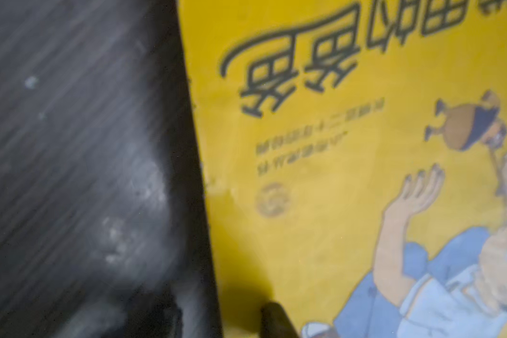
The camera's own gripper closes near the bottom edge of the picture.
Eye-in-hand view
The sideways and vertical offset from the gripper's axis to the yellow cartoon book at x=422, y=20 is 48 mm to the right and 78 mm up.
